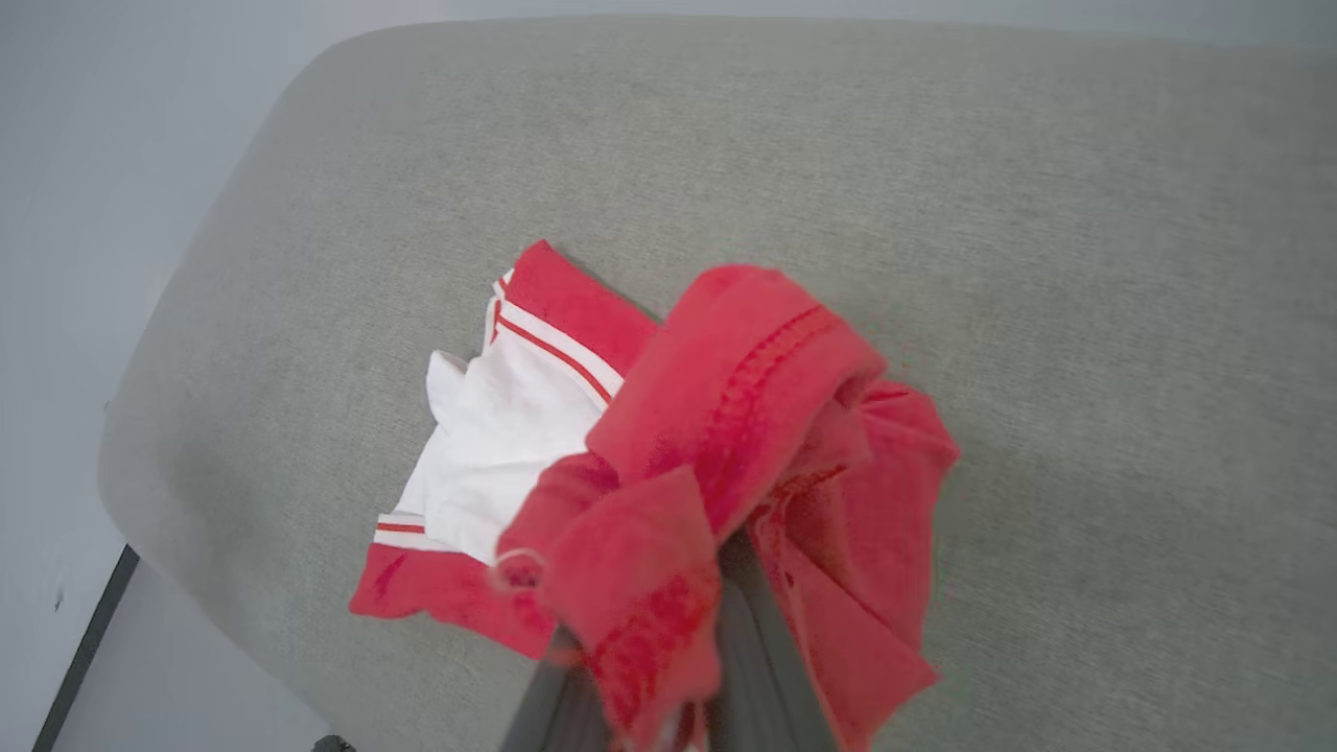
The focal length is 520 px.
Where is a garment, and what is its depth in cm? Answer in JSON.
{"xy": [517, 403], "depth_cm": 24.1}
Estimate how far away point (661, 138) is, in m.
0.301
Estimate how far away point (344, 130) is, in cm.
42.4
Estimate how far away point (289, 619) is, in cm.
30.2
